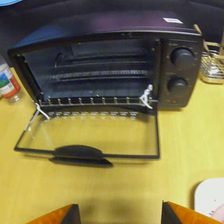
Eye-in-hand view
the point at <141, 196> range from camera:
23.4 centimetres
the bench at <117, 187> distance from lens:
25.0 centimetres
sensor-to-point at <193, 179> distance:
24.1 centimetres
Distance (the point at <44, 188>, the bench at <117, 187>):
12.6 centimetres
